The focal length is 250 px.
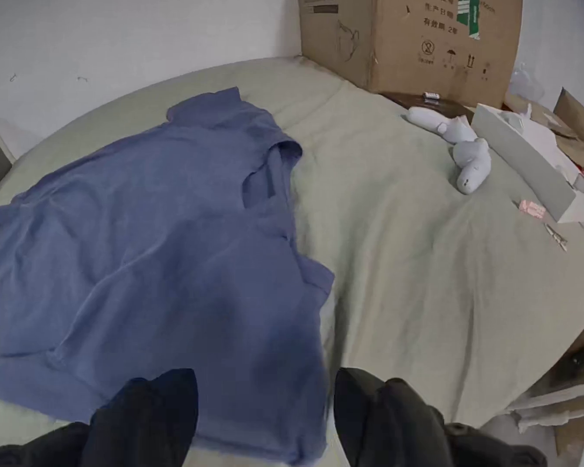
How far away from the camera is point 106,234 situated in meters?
0.227

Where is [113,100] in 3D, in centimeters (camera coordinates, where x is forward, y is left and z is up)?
(76.8, 71.5, 59.4)

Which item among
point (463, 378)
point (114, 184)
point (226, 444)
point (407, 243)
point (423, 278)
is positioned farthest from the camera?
point (114, 184)

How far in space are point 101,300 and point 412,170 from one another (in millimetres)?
374

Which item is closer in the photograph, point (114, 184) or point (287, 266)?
point (287, 266)

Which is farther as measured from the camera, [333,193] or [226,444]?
[333,193]

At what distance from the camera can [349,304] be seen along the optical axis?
0.570 feet

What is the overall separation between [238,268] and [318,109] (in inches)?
13.87

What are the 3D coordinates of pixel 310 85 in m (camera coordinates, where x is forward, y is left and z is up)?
(0.536, -0.053, 0.358)

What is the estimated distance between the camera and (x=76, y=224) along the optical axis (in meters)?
0.242

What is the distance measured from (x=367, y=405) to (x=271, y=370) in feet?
0.288

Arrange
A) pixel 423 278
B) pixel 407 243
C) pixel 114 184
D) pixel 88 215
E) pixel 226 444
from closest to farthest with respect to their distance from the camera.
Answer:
pixel 226 444
pixel 423 278
pixel 407 243
pixel 88 215
pixel 114 184

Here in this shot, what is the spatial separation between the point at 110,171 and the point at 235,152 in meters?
0.208

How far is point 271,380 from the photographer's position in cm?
13.8

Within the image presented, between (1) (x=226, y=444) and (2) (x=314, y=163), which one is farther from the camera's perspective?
(2) (x=314, y=163)

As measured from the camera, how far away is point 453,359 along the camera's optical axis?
145mm

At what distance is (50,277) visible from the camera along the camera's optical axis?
0.188m

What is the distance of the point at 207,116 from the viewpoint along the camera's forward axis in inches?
15.52

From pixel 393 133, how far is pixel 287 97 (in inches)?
9.15

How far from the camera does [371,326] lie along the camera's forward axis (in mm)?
164

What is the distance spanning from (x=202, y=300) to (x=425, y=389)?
178mm

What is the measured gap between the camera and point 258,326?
0.162 m

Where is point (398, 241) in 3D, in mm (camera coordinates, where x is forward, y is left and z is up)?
(218, -99, -6)
